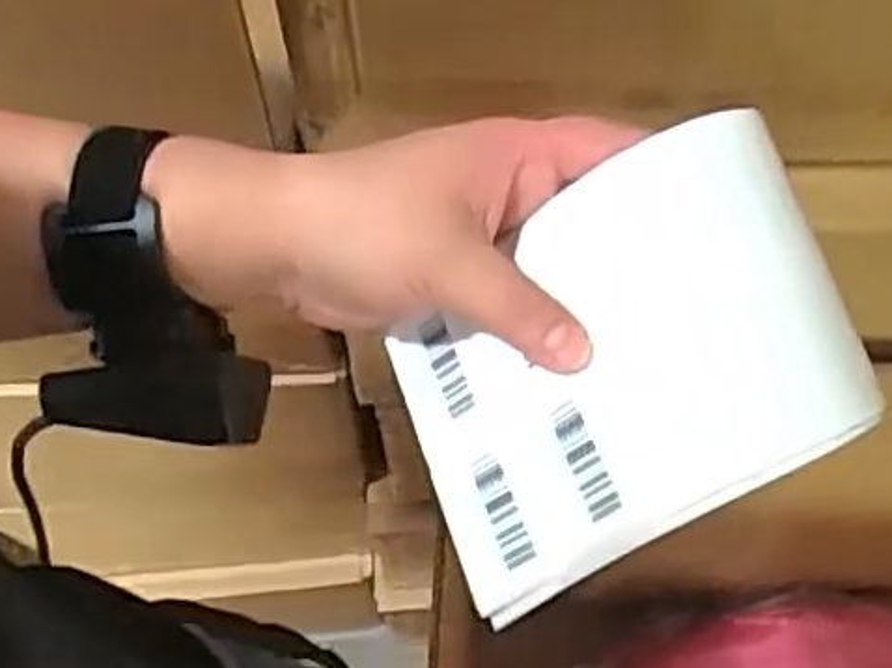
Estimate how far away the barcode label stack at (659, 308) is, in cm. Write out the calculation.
Edge pixels: (429, 475), (827, 261)
True size ≈ 13.9 cm
Apparent size = √((827 − 429)² + (475 − 261)²) = 452 px
Focal length ≈ 1100 px
Distance from the camera = focal length × true size / apparent size = 1100 × 13.9 / 452 = 33.8 cm
